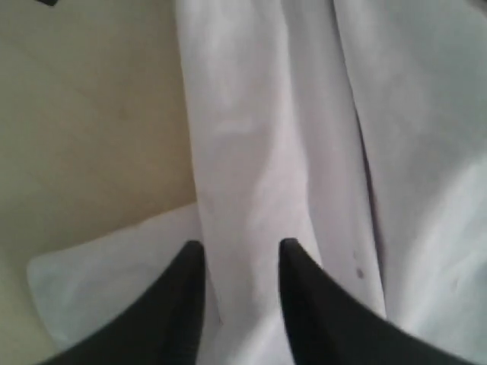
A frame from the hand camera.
Left/right offset of the white cloth at <276, 89> with respect to the end effector? No need to be exact. -> 2 cm right
How much farther forward along the gripper's axis is the white cloth at <276, 89> than the fingertips? No need to be exact. -> 10 cm
